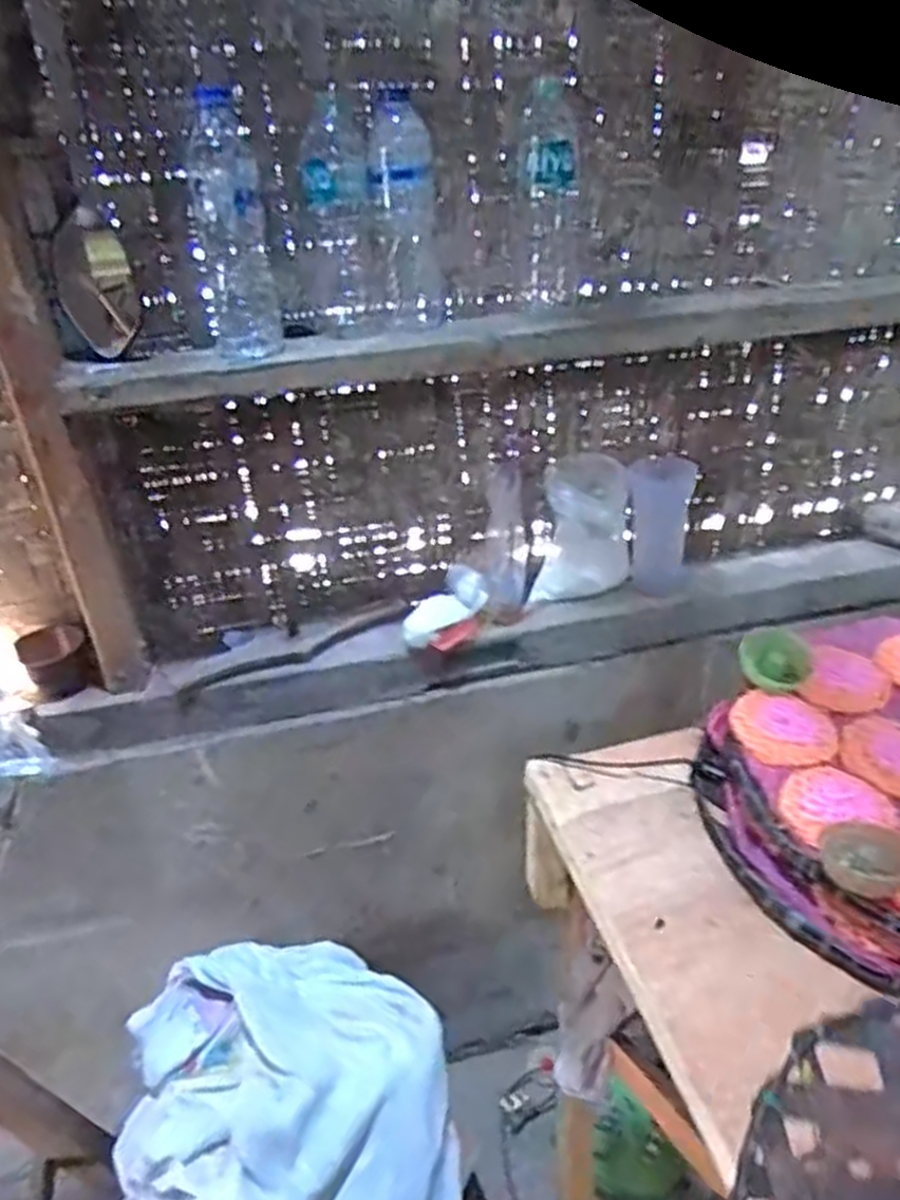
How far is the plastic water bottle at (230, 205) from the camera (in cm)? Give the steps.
Edge pixels: (208, 87), (252, 359)
True size: about 27.4 cm
Size in the image = sqrt((252 - 208)^2 + (359 - 87)^2) = 276 px
Focal length: about 850 px
Depth = focal length * true size / size in the image = 850 * 27.4 / 276 = 84.4 cm
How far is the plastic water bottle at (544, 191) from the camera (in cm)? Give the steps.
Edge pixels: (549, 74), (545, 306)
True size: about 25.0 cm
Size in the image = sqrt((549 - 545)^2 + (306 - 74)^2) = 232 px
Depth = focal length * true size / size in the image = 850 * 25.0 / 232 = 91.6 cm
